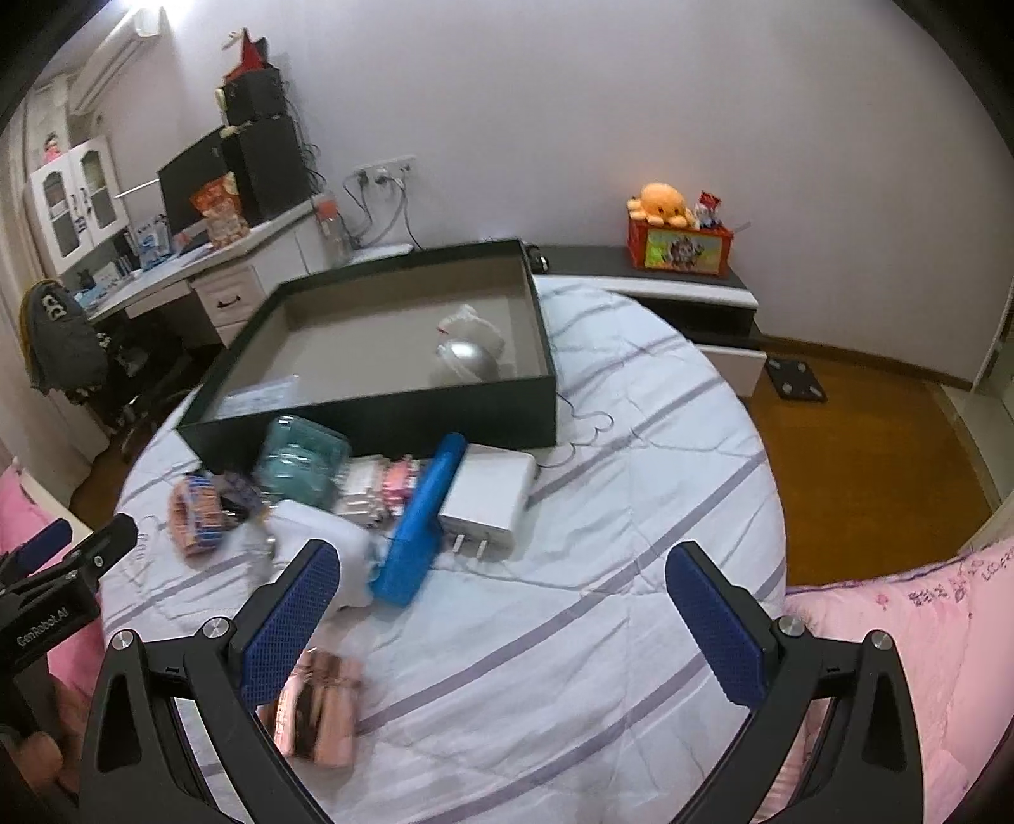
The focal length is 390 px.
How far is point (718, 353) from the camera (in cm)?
104.4
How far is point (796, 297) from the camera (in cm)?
121.2
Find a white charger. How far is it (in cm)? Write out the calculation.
Position in the image: (492, 495)
Edges: (473, 540), (501, 448)
Apparent span = √((501 - 473)² + (540 - 448)²) = 96 px
True span ≈ 5.4 cm
Distance from the camera = focal length × true span / apparent span = 390 × 5.4 / 96 = 21.9 cm
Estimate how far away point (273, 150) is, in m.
0.89
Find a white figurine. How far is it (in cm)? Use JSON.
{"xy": [469, 349], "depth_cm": 25.0}
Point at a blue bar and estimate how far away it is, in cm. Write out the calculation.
Position in the image: (422, 523)
Edges: (403, 511), (442, 528)
Apparent span = √((442 - 403)² + (528 - 511)²) = 43 px
True span ≈ 2.2 cm
Distance from the camera = focal length × true span / apparent span = 390 × 2.2 / 43 = 20.0 cm
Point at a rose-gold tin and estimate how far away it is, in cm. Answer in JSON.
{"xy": [317, 710], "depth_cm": 11.7}
